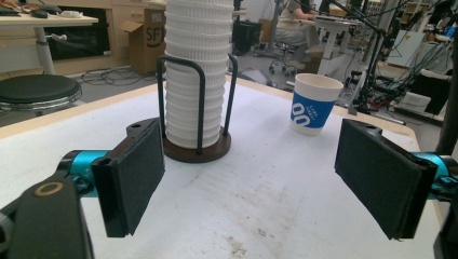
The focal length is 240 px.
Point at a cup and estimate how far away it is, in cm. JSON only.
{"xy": [317, 89], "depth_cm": 36.0}
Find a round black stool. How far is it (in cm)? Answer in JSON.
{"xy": [37, 93], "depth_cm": 92.3}
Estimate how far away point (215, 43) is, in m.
0.258
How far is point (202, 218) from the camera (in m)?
0.232
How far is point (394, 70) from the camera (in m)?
3.574
